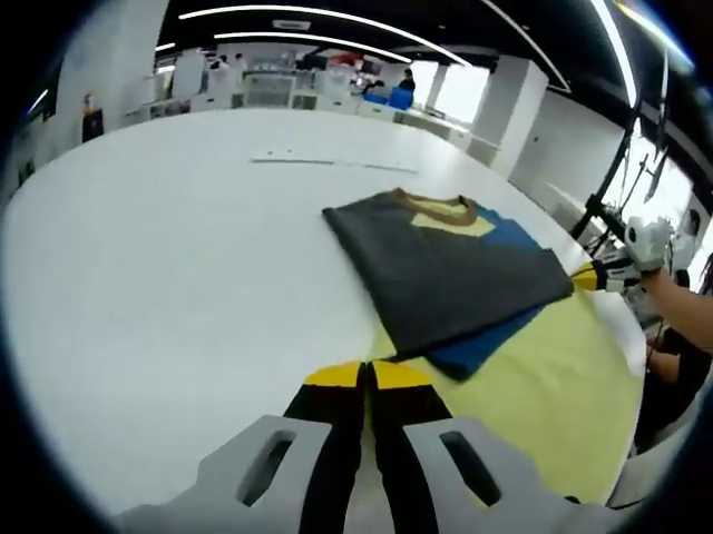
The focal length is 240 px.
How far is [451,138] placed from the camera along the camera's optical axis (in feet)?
8.296

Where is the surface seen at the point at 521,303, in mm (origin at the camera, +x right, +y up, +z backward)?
(150, -39, -191)

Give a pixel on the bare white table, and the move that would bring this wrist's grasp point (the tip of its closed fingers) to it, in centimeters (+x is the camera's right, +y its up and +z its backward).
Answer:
(167, 256), offset (-15.7, 5.6, -1.7)

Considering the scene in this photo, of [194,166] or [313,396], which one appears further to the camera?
[194,166]

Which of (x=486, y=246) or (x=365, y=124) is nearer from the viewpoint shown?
(x=486, y=246)

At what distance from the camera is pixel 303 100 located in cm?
180.5

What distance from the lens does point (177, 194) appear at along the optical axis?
200 mm

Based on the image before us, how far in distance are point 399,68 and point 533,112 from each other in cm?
373.8

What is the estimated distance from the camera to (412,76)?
3.709 metres

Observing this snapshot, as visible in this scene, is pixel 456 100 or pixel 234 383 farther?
pixel 456 100

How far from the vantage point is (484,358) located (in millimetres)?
143

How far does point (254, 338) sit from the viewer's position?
122mm

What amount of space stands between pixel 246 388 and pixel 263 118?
66.5 cm

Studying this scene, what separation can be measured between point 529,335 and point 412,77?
210.00 inches

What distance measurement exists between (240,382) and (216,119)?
0.696 m

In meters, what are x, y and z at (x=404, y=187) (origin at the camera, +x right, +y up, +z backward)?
(0.058, 0.112, -0.335)

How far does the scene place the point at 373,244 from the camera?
0.199 m

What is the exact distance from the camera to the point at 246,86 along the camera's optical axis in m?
1.362

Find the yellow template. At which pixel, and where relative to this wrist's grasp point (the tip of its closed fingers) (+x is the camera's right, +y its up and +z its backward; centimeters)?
[546, 378], offset (15.4, -4.7, -1.3)
